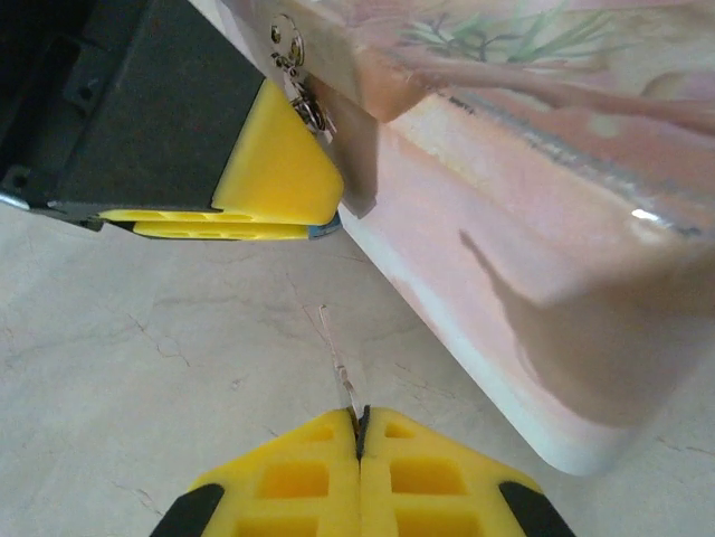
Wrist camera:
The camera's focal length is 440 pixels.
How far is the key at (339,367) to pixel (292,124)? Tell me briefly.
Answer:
Around 5.2 in.
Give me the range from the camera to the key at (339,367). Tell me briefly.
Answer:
8.5 in from the camera.
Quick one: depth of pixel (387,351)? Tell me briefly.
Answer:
That's 8.3 in.
